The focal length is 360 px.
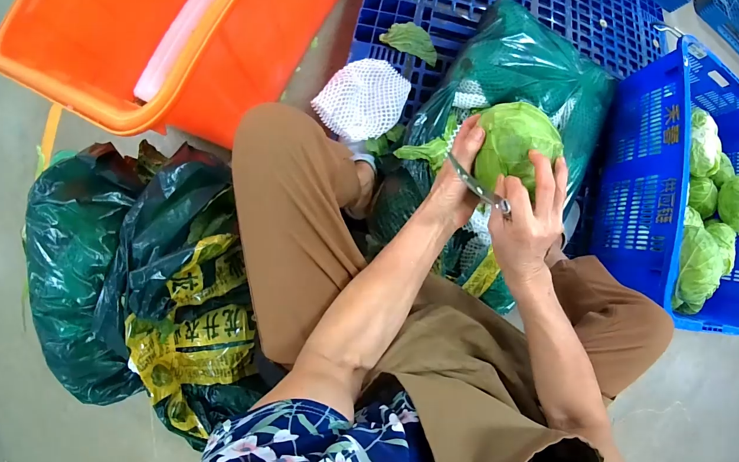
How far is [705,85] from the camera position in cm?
62.6

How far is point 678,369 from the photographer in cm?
105.8

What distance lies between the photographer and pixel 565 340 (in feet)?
1.156

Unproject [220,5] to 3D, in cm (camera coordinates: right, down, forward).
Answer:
(-19.2, -27.6, 36.0)

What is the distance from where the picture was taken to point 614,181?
78.9 centimetres

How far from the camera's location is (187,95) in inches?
18.46

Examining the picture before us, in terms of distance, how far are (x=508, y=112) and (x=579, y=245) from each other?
68.0 centimetres

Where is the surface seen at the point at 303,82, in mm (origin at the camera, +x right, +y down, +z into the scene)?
(-194, -421, 963)

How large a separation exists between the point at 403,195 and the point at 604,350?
1.527 feet

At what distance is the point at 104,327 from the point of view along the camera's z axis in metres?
0.488

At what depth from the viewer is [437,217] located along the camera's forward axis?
0.429 meters

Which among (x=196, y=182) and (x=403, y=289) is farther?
(x=196, y=182)

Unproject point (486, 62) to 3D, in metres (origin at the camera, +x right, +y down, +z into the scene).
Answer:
(0.250, -0.372, 0.706)

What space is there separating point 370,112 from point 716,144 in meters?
0.874

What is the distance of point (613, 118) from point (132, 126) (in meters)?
1.107

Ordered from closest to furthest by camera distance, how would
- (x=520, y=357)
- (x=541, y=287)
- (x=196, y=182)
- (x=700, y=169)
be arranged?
1. (x=541, y=287)
2. (x=520, y=357)
3. (x=196, y=182)
4. (x=700, y=169)

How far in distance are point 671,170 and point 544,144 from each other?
479mm

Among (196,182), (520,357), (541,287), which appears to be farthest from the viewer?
(196,182)

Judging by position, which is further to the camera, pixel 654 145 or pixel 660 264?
pixel 654 145

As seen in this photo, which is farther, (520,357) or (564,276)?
(564,276)

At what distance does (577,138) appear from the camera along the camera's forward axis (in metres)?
0.725

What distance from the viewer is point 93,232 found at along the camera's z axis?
0.489 meters

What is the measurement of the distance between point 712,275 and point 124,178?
1109 millimetres
